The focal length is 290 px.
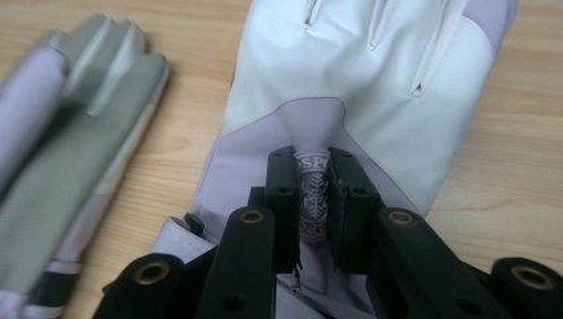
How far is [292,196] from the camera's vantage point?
74 mm

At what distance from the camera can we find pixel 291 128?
101mm

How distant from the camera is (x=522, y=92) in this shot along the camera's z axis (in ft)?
0.55

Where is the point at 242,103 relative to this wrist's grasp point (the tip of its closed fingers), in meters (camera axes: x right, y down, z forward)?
(-0.024, -0.029, 0.004)

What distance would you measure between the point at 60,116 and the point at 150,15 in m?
0.12

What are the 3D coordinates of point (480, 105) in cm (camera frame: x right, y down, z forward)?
(11.7, -3.2, 16.9)

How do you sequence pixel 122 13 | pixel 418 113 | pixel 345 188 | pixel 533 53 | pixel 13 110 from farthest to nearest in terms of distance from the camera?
1. pixel 122 13
2. pixel 533 53
3. pixel 13 110
4. pixel 418 113
5. pixel 345 188

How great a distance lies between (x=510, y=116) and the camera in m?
0.16

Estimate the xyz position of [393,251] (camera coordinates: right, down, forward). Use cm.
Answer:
(2.4, 1.9, 6.0)

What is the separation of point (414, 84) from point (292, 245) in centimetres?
6.8

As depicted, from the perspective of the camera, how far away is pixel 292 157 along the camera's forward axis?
0.310ft

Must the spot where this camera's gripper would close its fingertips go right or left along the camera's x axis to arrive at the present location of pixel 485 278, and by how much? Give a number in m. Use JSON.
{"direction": "right", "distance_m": 0.031}

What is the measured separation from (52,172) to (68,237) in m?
0.04

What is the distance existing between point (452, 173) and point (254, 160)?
0.371ft

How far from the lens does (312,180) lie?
0.311ft

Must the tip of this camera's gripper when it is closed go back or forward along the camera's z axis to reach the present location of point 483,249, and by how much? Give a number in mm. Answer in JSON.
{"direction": "forward", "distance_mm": 27}

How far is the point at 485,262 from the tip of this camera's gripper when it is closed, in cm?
10.2

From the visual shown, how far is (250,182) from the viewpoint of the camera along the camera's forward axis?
4.24 inches

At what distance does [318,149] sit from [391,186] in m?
0.03

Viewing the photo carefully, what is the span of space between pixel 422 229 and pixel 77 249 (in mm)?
170

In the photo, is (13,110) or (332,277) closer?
(332,277)

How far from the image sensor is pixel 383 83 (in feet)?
0.33

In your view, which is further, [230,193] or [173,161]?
[173,161]

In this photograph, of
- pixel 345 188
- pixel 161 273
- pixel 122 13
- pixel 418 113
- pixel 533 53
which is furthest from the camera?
pixel 122 13

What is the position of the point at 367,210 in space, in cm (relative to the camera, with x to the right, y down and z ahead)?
(2.2, 1.3, 7.4)

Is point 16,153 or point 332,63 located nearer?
point 332,63

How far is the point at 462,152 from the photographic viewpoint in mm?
160
